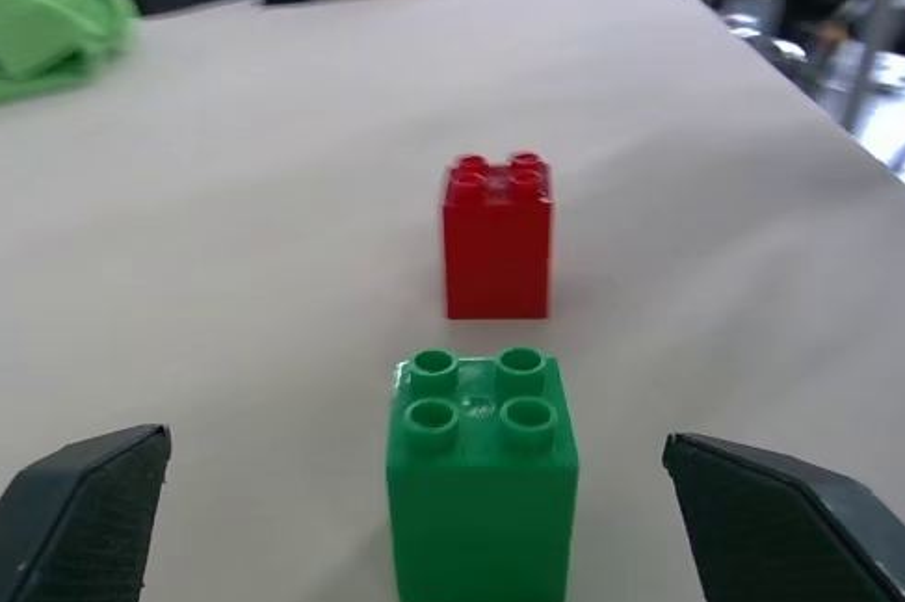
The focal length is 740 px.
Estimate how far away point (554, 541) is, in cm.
13.0
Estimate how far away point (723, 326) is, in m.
0.218
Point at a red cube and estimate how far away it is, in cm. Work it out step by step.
Location: (497, 236)
Edges: (497, 164), (497, 318)
Apparent size = 318 - 164 = 154 px
True size ≈ 4.8 cm
Distance = focal length × true size / apparent size = 740 × 4.8 / 154 = 23.1 cm
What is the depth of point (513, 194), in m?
0.214
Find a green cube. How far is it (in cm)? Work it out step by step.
Location: (482, 480)
Edges: (387, 482), (577, 482)
Apparent size = 577 - 387 = 190 px
True size ≈ 3.2 cm
Distance = focal length × true size / apparent size = 740 × 3.2 / 190 = 12.5 cm
